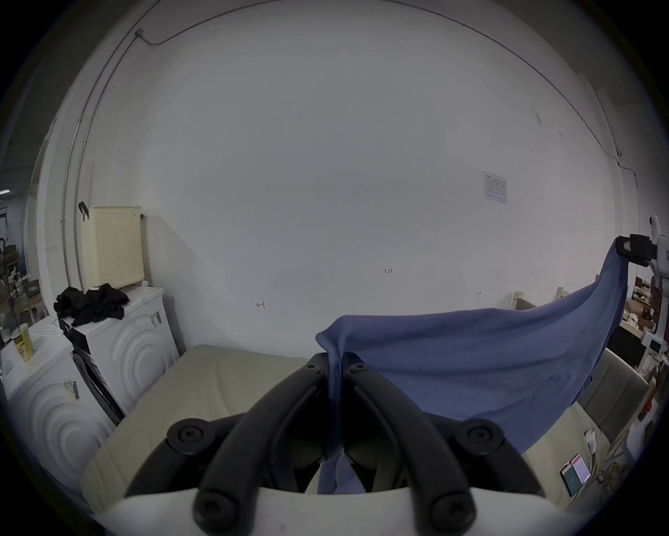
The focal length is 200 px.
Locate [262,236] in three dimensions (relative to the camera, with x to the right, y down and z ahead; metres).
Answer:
(-0.349, -0.154, 0.909)

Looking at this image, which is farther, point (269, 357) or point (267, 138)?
point (269, 357)

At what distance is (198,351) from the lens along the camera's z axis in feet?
2.860

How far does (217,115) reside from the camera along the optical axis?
756mm

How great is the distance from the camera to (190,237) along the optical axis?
902 millimetres

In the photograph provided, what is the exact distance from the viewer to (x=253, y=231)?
903 mm

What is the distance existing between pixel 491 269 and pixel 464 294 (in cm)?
24.8

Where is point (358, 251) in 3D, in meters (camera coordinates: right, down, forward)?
(0.113, -0.083, 0.927)

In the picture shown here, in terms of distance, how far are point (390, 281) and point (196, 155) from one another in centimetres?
126.2

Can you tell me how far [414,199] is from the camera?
87.3 centimetres

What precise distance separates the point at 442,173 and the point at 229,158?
109.1cm

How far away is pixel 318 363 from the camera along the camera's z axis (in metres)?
0.096

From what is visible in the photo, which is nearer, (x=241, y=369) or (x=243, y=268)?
(x=241, y=369)

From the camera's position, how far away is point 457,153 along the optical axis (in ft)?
2.668

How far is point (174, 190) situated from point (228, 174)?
1.268 feet

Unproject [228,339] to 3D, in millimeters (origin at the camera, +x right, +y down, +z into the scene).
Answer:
(-632, 423, 1026)

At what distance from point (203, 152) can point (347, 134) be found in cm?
77.6

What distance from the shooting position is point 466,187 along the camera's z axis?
854 mm

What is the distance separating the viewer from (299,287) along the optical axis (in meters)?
0.963

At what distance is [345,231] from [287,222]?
0.900 feet
